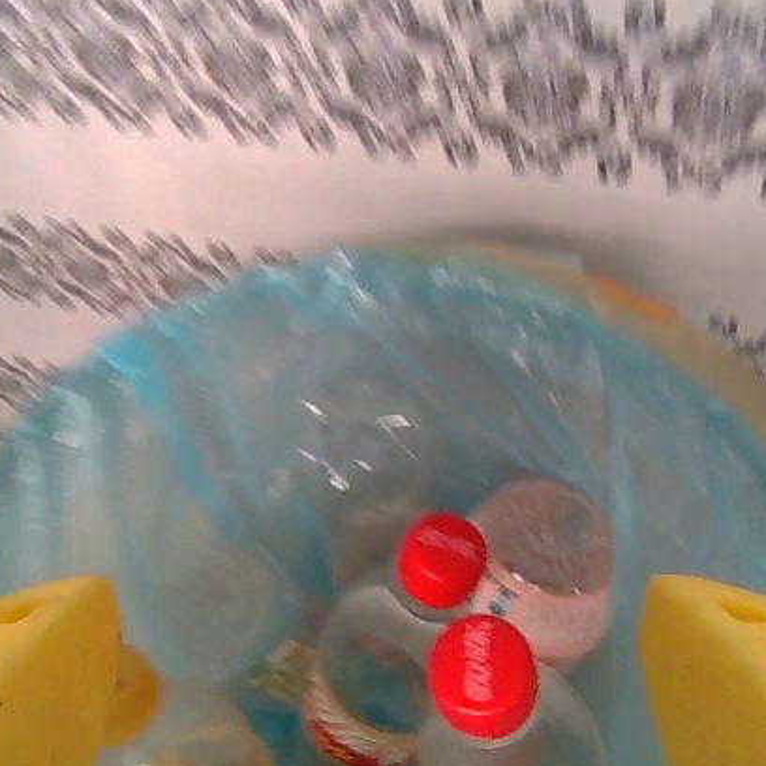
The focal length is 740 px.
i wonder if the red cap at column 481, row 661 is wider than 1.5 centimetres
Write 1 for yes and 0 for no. 1
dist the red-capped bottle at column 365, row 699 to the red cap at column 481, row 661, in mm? 112 millimetres
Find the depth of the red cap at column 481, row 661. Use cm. 20.0 centimetres
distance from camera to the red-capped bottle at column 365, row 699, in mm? 290 millimetres
